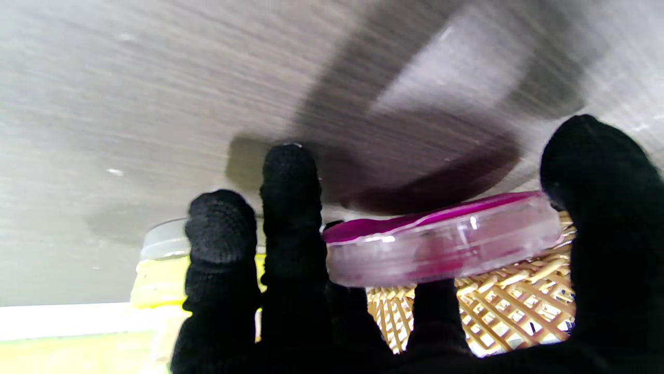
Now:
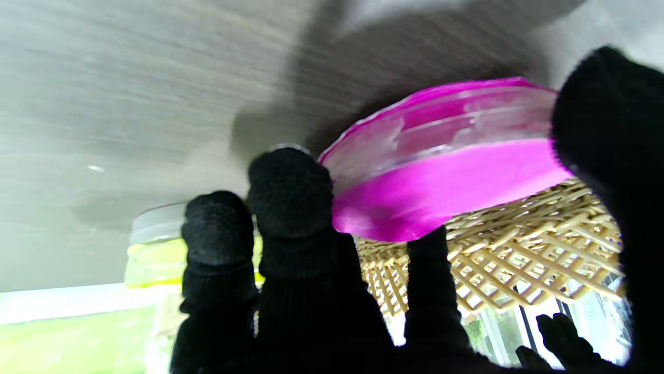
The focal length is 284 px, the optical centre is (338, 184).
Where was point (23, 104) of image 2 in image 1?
[47, 90]
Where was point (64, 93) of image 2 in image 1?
[94, 78]
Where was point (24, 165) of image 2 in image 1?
[40, 164]
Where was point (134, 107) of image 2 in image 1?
[166, 100]
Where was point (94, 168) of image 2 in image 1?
[113, 171]
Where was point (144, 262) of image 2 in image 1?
[154, 280]
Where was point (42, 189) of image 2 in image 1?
[56, 193]
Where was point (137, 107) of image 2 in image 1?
[170, 100]
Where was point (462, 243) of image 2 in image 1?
[497, 274]
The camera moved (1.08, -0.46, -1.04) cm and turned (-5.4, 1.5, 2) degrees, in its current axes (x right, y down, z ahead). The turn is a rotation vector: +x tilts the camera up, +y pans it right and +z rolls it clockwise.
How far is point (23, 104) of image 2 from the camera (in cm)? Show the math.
Match in image 1: (47, 90)
Lens distortion: too large to triangulate
Depth by eye ≈ 6.9 cm
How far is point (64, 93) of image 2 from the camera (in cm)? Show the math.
Match in image 1: (94, 78)
Lens distortion: small
Without the rotation = (94, 78) rotated by (5.4, -1.5, -2) degrees = (66, 53)
Disparity in y = 53 - 93 = -40 px
Pixels from centre = 53 - 184 = -131 px
Depth = (focal length · move down - pixels from centre · move ahead) / disparity = (284 · (-0.46) - (-131) · (-1.04)) / (-40) = (-130.64 - 136.24) / (-40) = -266.88 / (-40) = 6.7 cm
